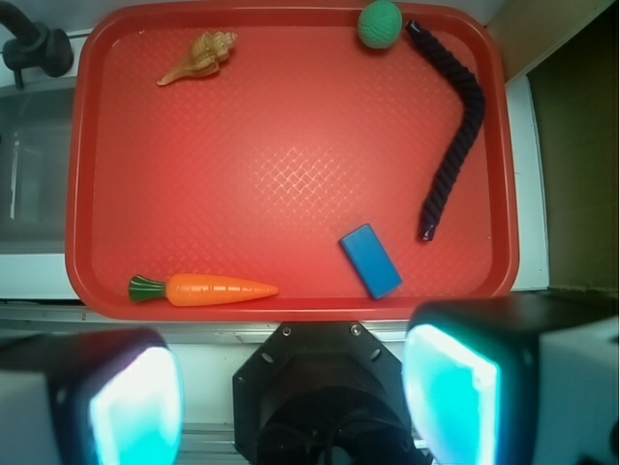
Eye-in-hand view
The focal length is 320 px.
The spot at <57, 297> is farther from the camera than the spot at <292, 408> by 3.5 inches.
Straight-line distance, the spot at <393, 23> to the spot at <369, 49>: 1.4 inches.
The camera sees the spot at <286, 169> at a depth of 11.7 inches.
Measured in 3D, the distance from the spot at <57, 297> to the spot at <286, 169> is 9.8 inches.
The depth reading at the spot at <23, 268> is 11.4 inches.
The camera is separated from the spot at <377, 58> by 12.1 inches.
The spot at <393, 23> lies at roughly 11.0 inches from the camera.
